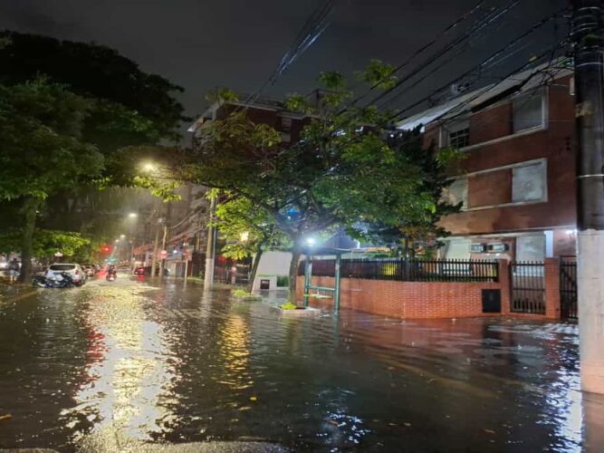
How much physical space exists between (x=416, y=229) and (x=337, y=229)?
3407 millimetres

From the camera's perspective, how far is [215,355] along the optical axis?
9.11 meters

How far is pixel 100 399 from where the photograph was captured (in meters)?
5.94

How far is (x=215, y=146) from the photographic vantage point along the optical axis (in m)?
16.8

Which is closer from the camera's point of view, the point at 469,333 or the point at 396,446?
the point at 396,446

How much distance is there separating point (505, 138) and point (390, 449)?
20.2 m

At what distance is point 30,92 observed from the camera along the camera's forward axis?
12.1 meters

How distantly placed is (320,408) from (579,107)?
235 inches

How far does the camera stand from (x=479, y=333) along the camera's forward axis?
13.1 m

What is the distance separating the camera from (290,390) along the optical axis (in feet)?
22.0

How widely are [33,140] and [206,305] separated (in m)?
10.8

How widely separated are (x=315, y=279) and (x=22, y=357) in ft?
56.5

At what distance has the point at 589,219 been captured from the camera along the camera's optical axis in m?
7.09

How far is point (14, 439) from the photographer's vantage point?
4.58 m

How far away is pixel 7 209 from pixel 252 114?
29.4 metres

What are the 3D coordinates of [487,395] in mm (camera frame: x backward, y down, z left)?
(-6876, 2433, -2673)

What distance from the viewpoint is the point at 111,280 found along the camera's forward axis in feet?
137

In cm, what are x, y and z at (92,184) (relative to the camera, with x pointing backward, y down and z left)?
(-2298, -206, 1022)

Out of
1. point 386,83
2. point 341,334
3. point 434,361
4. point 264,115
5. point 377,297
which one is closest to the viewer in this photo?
point 434,361

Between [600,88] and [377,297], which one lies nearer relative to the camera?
[600,88]

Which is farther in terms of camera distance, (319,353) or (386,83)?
(386,83)

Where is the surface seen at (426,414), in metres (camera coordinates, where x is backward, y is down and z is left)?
(-5.88, 2.32, -1.53)

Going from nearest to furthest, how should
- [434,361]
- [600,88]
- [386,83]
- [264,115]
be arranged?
[600,88]
[434,361]
[386,83]
[264,115]
